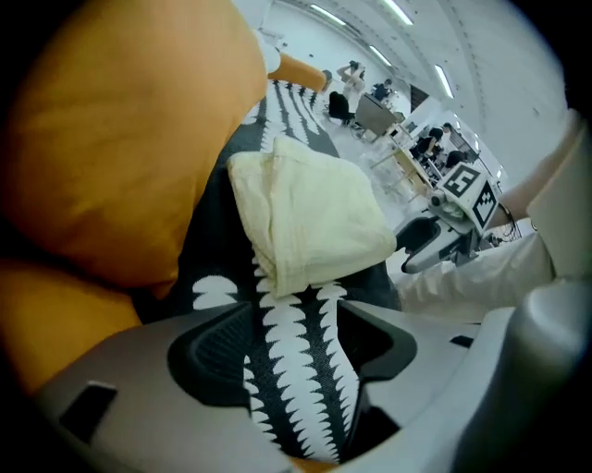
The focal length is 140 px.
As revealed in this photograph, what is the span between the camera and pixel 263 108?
30.0 cm

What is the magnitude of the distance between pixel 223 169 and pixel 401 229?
12.19 inches

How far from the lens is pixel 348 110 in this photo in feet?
5.861

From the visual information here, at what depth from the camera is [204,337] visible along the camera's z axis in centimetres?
4.1

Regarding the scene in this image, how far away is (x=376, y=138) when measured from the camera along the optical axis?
8.106ft

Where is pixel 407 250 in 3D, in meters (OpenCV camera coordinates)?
(0.211, 0.028, 0.217)

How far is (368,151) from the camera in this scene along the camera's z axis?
2051mm

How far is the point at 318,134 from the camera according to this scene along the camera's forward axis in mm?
377

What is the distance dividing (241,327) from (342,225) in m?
0.143

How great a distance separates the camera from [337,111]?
6.024 feet

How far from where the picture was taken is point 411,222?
0.208 m

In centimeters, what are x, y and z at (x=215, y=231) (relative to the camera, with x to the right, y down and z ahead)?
(-8.9, -0.5, 14.7)

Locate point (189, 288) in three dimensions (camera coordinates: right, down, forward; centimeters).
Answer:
(-10.6, 5.4, 11.7)

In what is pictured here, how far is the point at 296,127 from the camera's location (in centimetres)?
32.3
